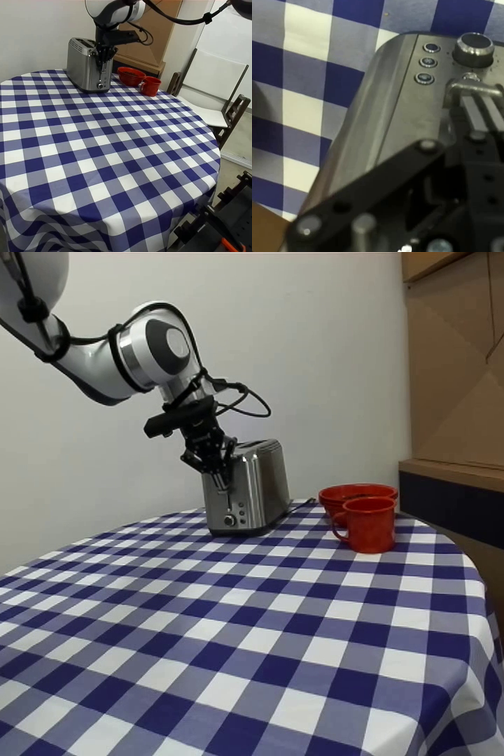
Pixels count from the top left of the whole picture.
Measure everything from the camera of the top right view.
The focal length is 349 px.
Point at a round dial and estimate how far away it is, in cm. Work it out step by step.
Location: (473, 51)
Endpoints: (454, 47), (493, 52)
Apparent size = √((493 - 454)² + (52 - 47)²) = 39 px
Real size ≈ 2.5 cm
Depth = focal length × real size / apparent size = 349 × 2.5 / 39 = 22.4 cm
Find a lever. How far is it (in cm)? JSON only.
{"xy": [475, 89], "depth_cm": 18.4}
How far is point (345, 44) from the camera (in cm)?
29.7
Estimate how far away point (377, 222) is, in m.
0.09
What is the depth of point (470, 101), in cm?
16.3
